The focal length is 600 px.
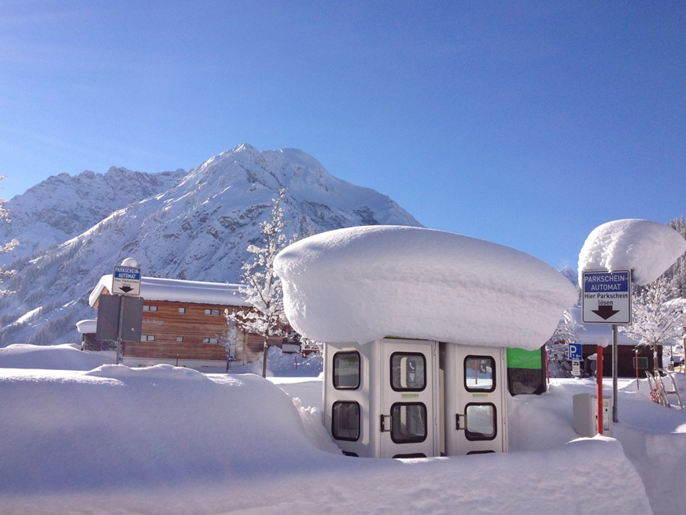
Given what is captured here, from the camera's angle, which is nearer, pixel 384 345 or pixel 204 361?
pixel 384 345

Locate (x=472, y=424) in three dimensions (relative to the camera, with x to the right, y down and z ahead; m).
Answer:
(1.69, 2.17, 7.85)

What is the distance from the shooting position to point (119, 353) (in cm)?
1066

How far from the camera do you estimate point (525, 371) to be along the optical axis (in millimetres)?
12316

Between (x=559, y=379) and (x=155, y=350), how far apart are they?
21348 mm

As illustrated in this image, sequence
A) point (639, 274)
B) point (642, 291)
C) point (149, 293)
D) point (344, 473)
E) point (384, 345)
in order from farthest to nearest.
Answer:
point (642, 291) → point (149, 293) → point (639, 274) → point (384, 345) → point (344, 473)

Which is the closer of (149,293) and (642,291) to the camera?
(149,293)

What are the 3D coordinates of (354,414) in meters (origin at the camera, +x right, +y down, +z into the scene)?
(0.14, 1.90, 7.29)

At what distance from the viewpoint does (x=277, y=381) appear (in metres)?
11.4

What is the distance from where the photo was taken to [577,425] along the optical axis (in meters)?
9.19

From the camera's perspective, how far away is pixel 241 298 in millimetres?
34131

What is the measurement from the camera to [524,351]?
1242cm

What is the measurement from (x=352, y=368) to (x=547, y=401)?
14.7 ft

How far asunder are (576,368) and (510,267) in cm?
2893

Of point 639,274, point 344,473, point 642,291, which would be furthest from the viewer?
point 642,291

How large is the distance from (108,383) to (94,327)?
104 ft

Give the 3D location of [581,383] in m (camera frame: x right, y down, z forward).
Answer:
(9.55, 5.02, 24.07)

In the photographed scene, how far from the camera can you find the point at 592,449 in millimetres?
7411

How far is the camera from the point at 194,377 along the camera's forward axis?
6.37 metres

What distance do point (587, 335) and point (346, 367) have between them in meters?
42.6

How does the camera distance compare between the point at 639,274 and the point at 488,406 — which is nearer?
the point at 488,406

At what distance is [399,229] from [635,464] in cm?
516

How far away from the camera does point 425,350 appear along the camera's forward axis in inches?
294
